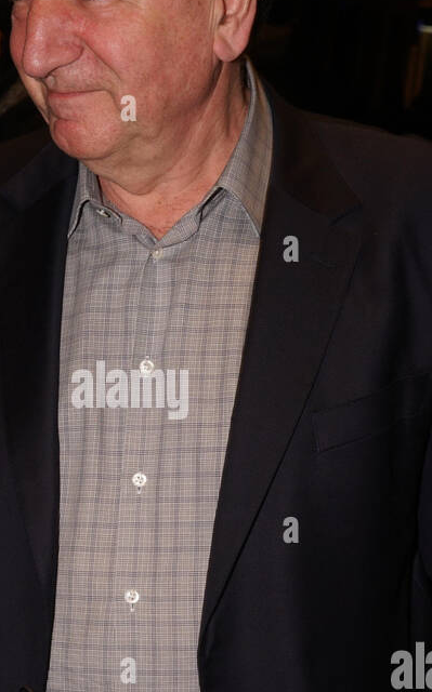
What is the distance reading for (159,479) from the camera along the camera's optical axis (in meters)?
1.97

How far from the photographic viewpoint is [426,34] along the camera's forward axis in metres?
34.7

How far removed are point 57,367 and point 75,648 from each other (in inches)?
15.0

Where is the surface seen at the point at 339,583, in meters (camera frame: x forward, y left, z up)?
(1.91, -0.16, -0.30)

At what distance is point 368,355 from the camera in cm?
194

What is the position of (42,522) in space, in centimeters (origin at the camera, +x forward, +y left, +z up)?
(196, 23, -23)

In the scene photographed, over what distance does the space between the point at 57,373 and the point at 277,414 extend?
33 centimetres

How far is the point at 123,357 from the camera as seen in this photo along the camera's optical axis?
2.02 m

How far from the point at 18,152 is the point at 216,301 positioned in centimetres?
45

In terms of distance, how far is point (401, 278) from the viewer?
1.99 metres

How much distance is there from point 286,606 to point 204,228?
542mm

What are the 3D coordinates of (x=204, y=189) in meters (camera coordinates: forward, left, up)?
(2.11, 0.02, 0.22)

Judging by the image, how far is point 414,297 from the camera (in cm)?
199

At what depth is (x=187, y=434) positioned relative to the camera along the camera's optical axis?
1.97 meters

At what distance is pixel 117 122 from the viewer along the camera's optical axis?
1972 mm

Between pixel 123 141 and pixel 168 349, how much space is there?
0.92 feet

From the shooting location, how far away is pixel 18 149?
230 centimetres

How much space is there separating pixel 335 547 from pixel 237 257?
1.41 feet
